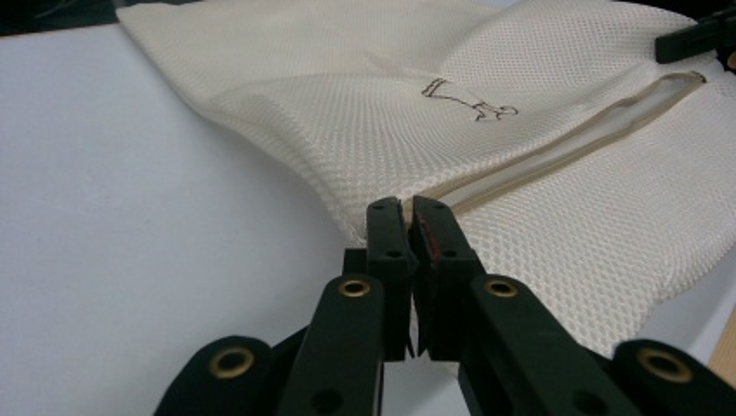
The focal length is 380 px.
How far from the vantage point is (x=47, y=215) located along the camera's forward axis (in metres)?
0.208

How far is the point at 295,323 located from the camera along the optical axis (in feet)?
0.646

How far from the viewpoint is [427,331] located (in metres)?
0.083

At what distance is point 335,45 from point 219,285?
0.858 ft

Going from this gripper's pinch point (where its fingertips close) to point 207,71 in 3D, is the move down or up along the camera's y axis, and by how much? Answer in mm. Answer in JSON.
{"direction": "up", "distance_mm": 117}

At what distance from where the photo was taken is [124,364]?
0.170m

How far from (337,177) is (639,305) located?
0.460 ft

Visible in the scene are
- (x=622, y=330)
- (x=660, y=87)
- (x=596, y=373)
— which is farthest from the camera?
(x=660, y=87)

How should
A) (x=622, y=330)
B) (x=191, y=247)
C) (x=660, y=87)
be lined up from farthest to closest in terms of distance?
(x=660, y=87) → (x=191, y=247) → (x=622, y=330)

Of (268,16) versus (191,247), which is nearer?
(191,247)

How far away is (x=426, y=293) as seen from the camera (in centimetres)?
8.5

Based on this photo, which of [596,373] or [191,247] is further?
[191,247]

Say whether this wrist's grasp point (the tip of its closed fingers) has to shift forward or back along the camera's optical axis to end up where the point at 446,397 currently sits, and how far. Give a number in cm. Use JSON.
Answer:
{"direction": "forward", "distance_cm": 7.3}

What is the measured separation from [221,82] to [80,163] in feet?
0.382

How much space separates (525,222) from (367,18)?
0.310 m

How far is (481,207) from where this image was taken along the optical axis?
175 millimetres

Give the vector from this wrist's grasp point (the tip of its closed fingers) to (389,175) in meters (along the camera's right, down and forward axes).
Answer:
(0.000, -0.021, 0.055)

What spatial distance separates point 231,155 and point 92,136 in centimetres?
9.1

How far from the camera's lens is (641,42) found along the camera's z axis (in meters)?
0.321

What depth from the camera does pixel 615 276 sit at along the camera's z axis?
6.54 inches

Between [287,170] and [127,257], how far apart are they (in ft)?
0.360

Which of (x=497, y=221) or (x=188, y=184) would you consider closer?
(x=497, y=221)

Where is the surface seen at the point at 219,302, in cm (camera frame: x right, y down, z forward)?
(-7.7, 5.0, 19.6)

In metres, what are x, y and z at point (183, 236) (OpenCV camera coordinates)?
(-0.106, 0.017, 0.216)

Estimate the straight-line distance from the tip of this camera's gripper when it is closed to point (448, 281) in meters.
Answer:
0.035

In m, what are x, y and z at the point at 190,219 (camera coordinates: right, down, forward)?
(-0.105, 0.007, 0.224)

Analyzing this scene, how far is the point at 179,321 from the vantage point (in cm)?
18.6
